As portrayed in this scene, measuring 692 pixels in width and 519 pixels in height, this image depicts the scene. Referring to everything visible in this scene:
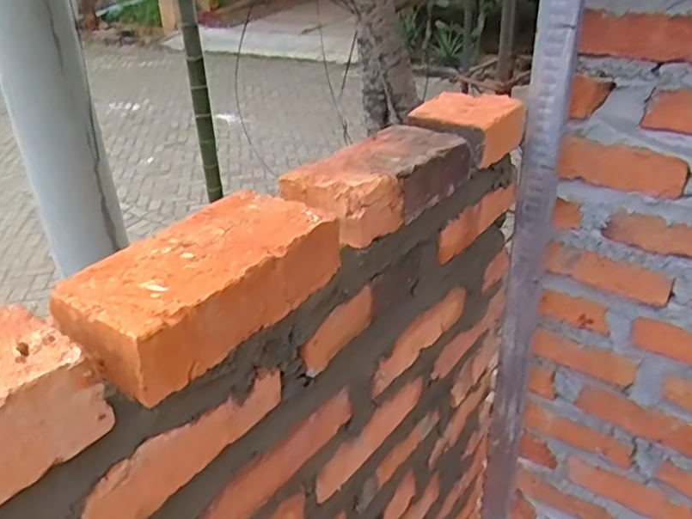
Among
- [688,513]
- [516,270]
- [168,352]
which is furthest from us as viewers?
[688,513]

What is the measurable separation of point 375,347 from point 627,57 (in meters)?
0.352

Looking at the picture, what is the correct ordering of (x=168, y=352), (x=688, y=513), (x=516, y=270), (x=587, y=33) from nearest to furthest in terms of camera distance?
(x=168, y=352)
(x=587, y=33)
(x=516, y=270)
(x=688, y=513)

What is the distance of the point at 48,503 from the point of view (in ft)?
0.873

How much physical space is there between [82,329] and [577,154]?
0.510m

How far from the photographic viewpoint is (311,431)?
43.0cm

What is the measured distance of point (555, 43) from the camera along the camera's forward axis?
1.772 ft

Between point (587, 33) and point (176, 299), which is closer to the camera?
point (176, 299)

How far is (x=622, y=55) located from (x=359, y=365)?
0.379 m

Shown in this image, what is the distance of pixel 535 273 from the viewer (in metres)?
0.662

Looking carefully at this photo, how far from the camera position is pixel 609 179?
2.063ft

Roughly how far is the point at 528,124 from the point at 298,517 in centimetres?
40.7

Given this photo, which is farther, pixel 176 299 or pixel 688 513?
pixel 688 513

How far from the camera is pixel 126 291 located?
31.7 centimetres

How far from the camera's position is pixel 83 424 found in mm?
268

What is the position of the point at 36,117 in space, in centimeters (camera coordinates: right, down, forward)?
(-86.0, -39.5, 171.9)

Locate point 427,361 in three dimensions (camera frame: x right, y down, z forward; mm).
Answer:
(75, 94, 569)

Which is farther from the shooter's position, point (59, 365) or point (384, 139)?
point (384, 139)

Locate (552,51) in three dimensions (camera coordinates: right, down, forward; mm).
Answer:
(182, -183, 545)

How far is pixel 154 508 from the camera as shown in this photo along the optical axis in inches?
12.52

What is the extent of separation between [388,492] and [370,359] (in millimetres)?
177

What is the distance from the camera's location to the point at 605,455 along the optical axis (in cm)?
76.1

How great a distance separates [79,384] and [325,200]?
0.218m
